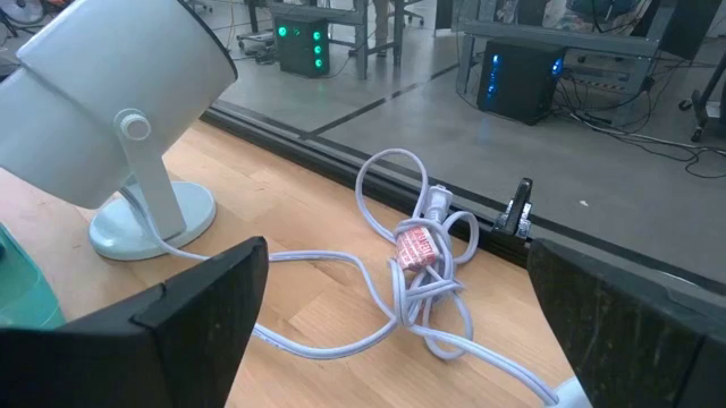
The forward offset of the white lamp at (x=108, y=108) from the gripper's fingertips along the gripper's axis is 147 millimeters.
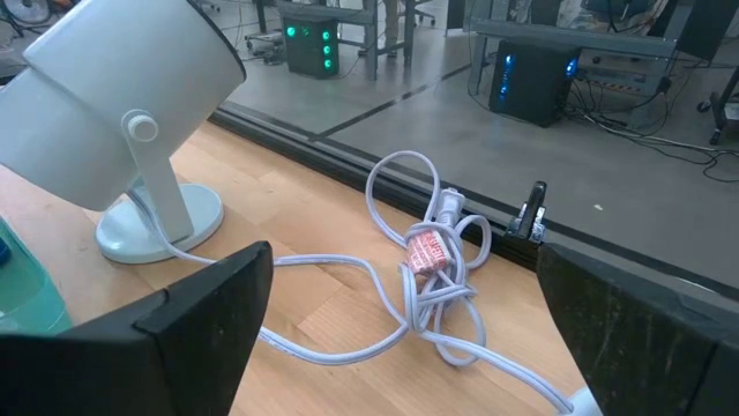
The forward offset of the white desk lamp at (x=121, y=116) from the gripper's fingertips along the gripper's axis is 150 millimeters.
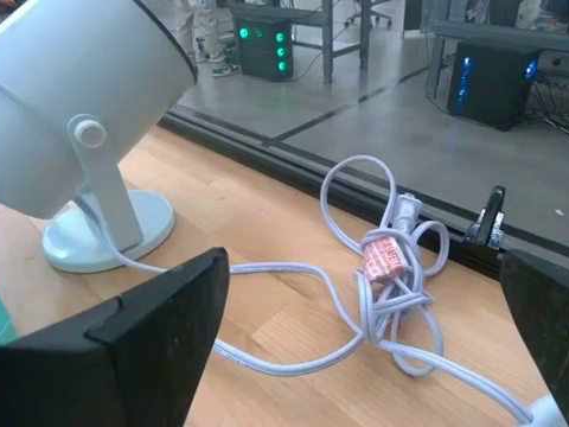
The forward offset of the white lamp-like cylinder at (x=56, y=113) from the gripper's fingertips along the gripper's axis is 146 millimeters.
